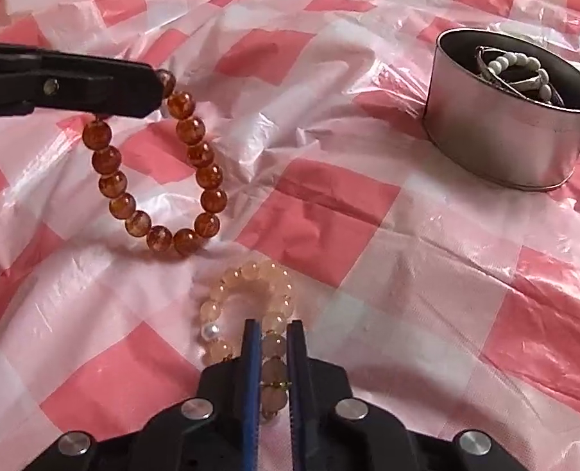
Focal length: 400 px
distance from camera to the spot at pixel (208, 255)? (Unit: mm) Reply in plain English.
The distance between the lens and the spot at pixel (208, 255) is 170 millimetres.
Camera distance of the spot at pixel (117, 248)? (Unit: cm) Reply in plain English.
The spot at pixel (117, 248) has a depth from the camera of 16.6 centimetres.
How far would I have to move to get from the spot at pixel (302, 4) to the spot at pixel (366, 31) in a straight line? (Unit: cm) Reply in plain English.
The spot at pixel (366, 31) lies at a distance from the spot at pixel (302, 4) of about 10.1 centimetres.
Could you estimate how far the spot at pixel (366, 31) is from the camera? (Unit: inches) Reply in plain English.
The depth of the spot at pixel (366, 31) is 10.0 inches.
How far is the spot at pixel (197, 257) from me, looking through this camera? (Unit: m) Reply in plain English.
Along the camera's viewing axis, the spot at pixel (197, 257) is 0.169 metres out.
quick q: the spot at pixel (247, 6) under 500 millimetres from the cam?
Yes
